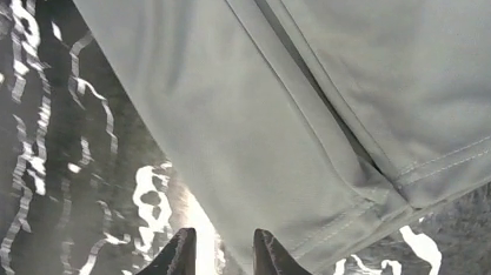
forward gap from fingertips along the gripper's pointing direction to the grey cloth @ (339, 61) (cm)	14
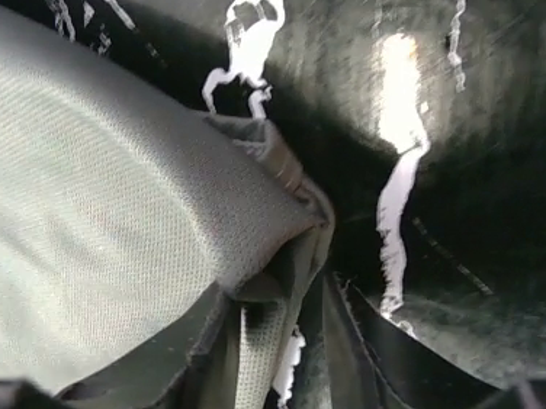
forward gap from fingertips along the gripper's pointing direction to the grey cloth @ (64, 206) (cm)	3
